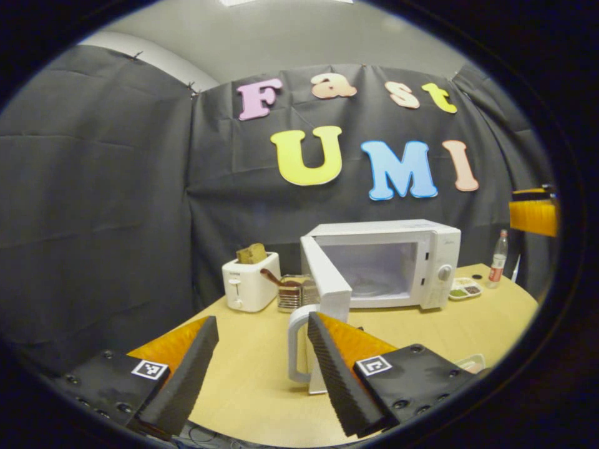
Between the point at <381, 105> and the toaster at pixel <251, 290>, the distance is 120.1 centimetres.
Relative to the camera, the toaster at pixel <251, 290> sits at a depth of 56.2 centimetres.
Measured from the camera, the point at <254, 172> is 93.3 centimetres away.
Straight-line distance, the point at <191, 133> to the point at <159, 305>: 109.8 centimetres.
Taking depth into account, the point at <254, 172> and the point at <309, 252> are 70.9 centimetres apart.
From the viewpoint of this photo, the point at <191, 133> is 95.1 centimetres away.
